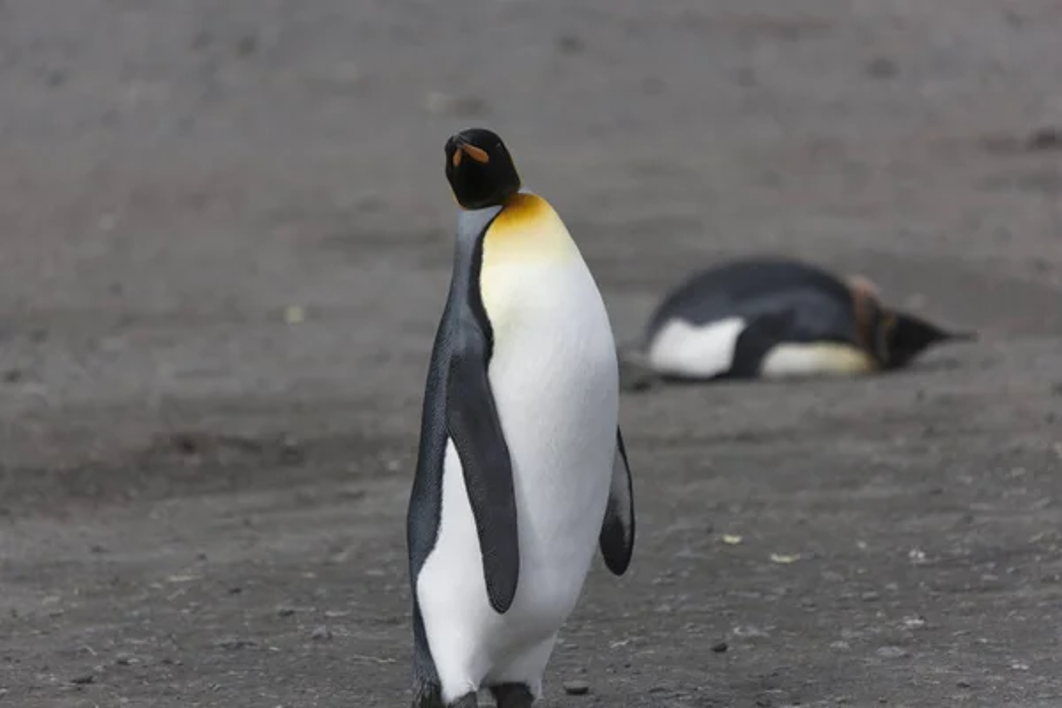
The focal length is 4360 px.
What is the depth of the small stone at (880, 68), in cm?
2739.1
